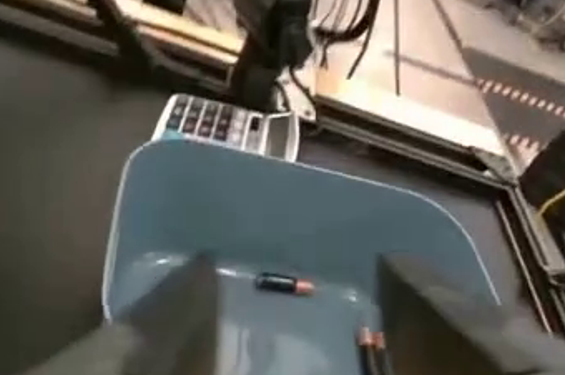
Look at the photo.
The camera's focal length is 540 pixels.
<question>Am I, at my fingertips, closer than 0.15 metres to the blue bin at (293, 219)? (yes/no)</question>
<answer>No</answer>
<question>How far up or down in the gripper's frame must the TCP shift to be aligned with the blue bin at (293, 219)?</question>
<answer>0.133 metres down</answer>
